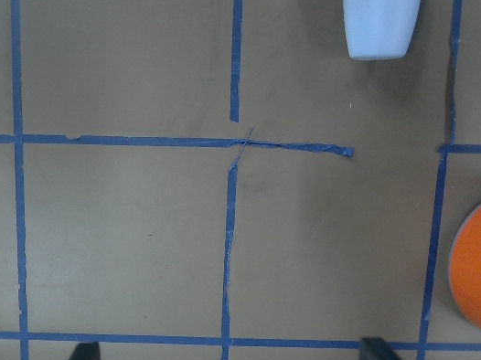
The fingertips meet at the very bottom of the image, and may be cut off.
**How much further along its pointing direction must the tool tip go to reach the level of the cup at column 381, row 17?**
266 millimeters

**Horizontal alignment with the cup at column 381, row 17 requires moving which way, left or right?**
Right

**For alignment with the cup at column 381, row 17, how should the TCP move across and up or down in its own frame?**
Right: 163 millimeters, up: 202 millimeters

